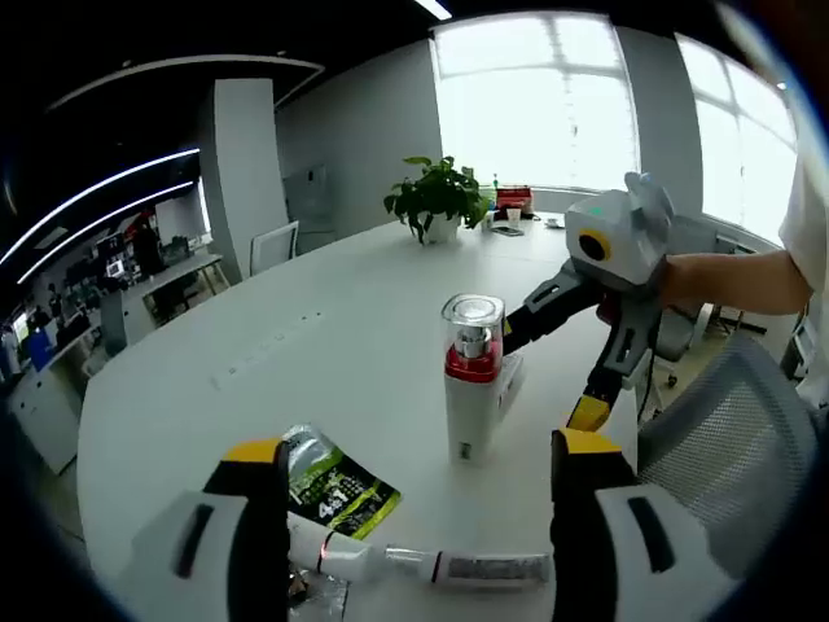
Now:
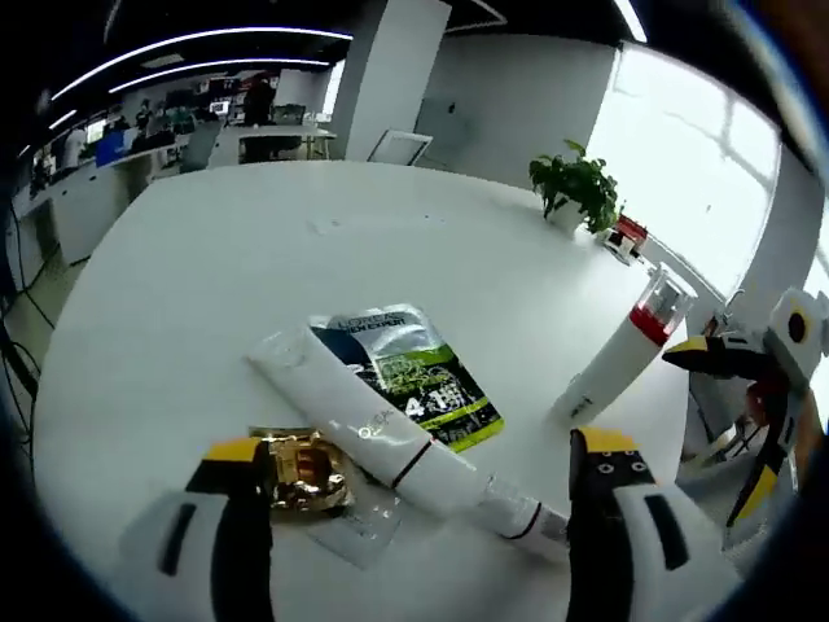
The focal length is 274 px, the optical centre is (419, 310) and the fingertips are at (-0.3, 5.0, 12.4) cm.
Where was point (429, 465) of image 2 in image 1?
[333, 554]
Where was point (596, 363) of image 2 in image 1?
[450, 413]
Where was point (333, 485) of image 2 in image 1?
[291, 580]
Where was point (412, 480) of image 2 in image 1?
[326, 566]
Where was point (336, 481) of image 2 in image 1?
[291, 577]
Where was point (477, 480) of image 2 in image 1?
[374, 554]
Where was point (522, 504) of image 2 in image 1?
[422, 560]
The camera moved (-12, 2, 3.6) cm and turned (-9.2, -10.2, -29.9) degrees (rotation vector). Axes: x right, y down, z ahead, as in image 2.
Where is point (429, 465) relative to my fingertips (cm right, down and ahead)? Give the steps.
In image 1: (333, 554)
Lens distortion: too large to triangulate
Depth by eye: about 13.9 cm
Right of the camera: about 0.6 cm
Down from the camera: about 8.9 cm
Offset = (right, down, depth) - fingertips = (0.6, 8.9, 13.9) - (-0.3, 5.0, 12.4) = (0.9, 3.9, 1.5) cm
Would closing now pinch that exact spot? no
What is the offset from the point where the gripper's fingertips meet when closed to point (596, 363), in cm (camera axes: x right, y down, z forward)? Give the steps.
In image 1: (450, 413)
Lens distortion: too large to triangulate
Depth by eye: about 18.5 cm
Right of the camera: about 14.3 cm
Down from the camera: about 4.3 cm
Offset = (right, down, depth) - fingertips = (14.3, 4.3, 18.5) - (-0.3, 5.0, 12.4) = (14.6, -0.7, 6.1) cm
Would closing now pinch that exact spot? no
